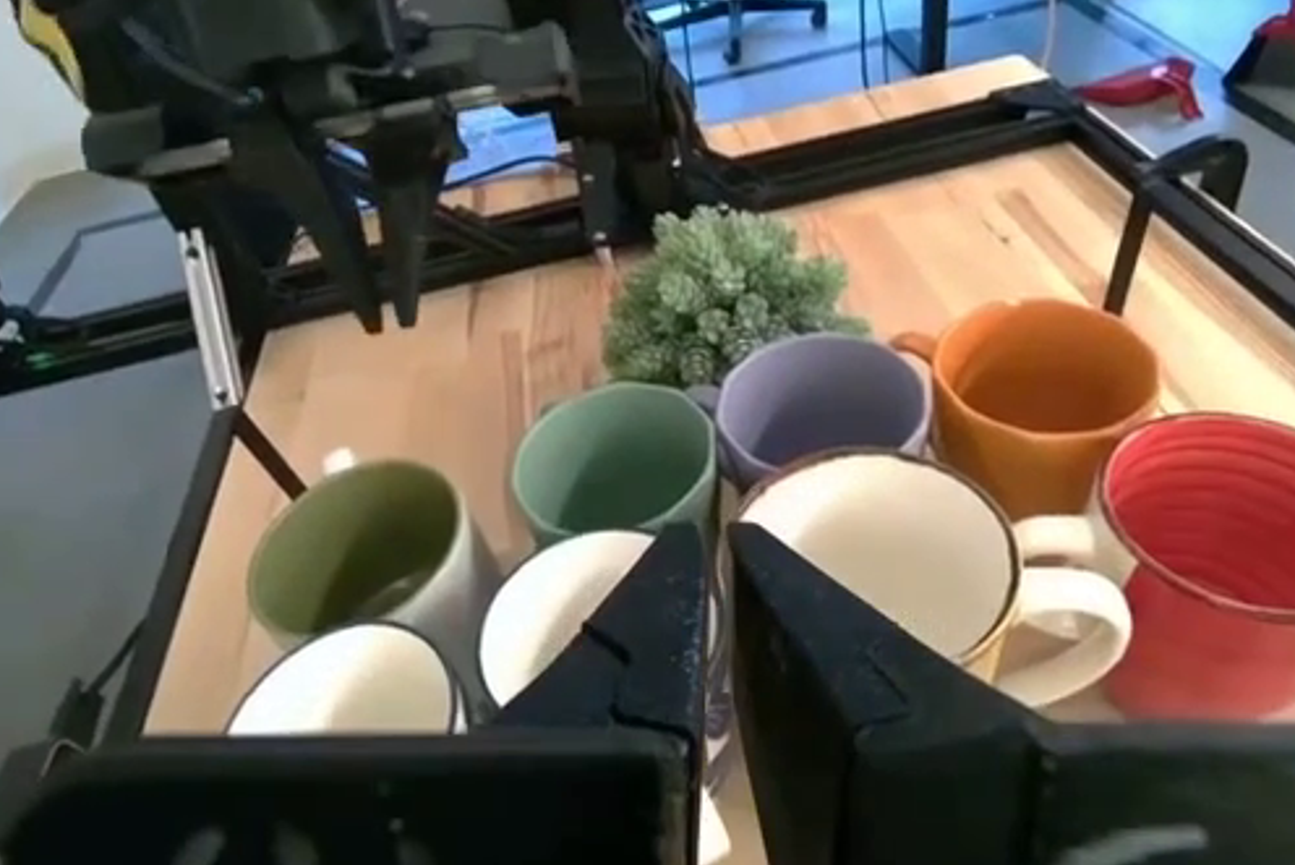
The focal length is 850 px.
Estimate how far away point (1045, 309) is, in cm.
37.7
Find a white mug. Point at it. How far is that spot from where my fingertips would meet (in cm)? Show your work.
Where the fingertips would meet: pixel (722, 559), depth: about 10.9 cm
White mug: pixel (904, 531), depth: about 29.4 cm
Forward = object depth - fingertip depth = 29.4 - 10.9 = 18.5 cm
Right of the fingertips: about 8.2 cm
Down from the fingertips: about 2.2 cm
Straight-line distance = sqrt(forward^2 + right^2 + down^2) = sqrt(18.5^2 + 8.2^2 + 2.2^2) = 20.4 cm
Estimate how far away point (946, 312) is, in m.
0.599
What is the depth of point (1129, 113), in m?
2.393
